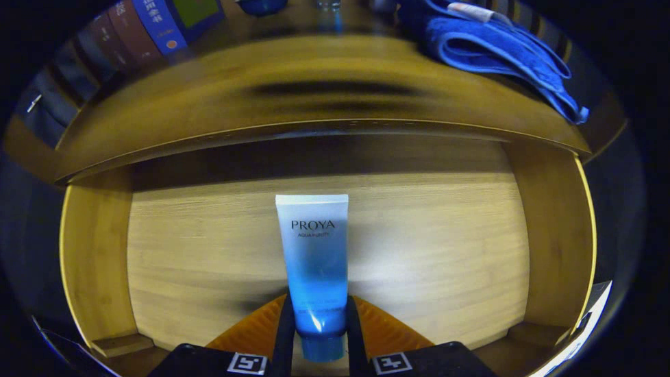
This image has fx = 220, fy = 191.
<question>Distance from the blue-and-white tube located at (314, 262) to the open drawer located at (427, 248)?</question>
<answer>Straight line: 12.8 cm.</answer>
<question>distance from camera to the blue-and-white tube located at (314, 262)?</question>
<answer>Close to 10.4 cm.</answer>
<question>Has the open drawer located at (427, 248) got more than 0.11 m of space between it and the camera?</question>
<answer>yes</answer>
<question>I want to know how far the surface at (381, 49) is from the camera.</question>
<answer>It's 12.7 cm away.</answer>
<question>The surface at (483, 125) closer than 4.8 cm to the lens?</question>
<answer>no</answer>
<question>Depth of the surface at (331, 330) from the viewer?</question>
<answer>Its depth is about 10.3 cm.</answer>
